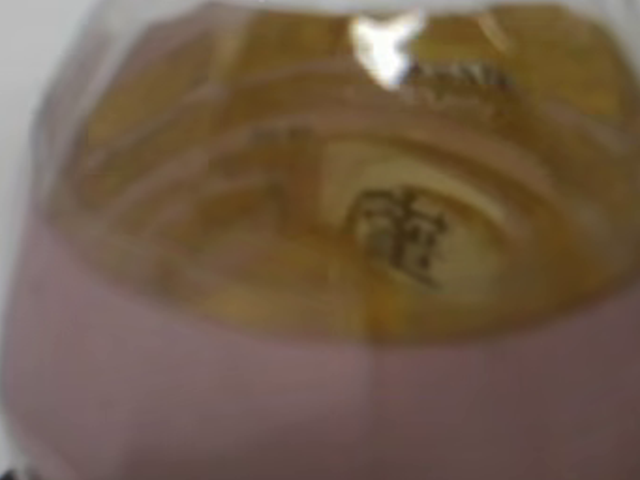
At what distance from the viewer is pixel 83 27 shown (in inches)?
14.13

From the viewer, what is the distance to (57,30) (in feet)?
1.186

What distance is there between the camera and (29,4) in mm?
378

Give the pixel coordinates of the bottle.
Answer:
[366,372]

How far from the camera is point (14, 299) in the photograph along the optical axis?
28.9cm
